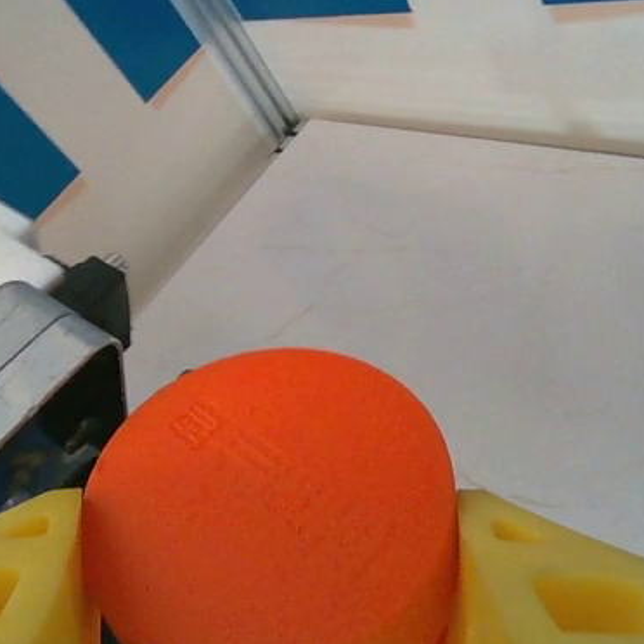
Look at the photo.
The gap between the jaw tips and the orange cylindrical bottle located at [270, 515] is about 0.01 m.
